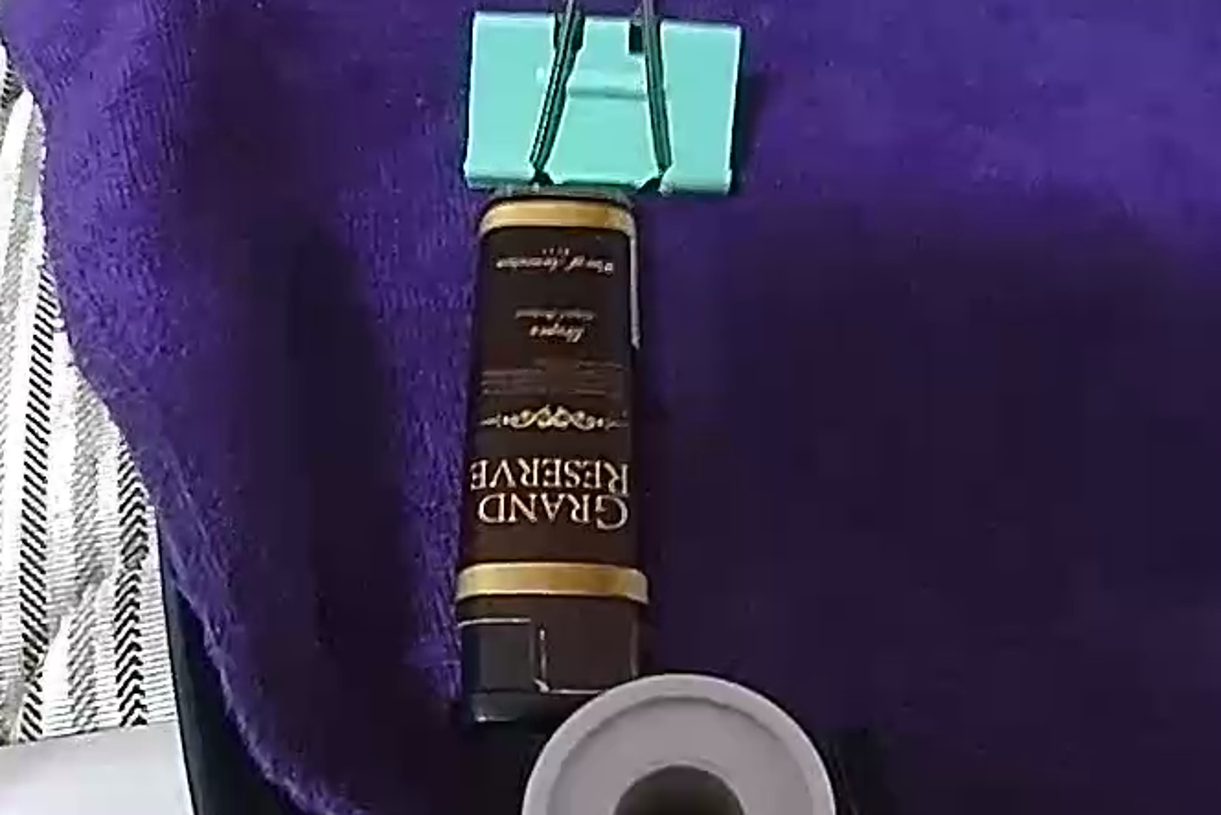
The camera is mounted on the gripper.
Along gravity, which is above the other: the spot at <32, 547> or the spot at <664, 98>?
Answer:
the spot at <664, 98>
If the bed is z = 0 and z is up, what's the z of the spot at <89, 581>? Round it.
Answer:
0.00 metres
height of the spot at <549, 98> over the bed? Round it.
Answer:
0.02 metres
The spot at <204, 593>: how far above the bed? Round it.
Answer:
0.04 metres
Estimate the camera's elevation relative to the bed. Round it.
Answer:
0.14 metres
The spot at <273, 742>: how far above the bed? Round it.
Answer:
0.03 metres
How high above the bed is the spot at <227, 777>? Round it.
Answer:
0.04 metres
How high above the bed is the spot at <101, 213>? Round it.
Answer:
0.04 metres
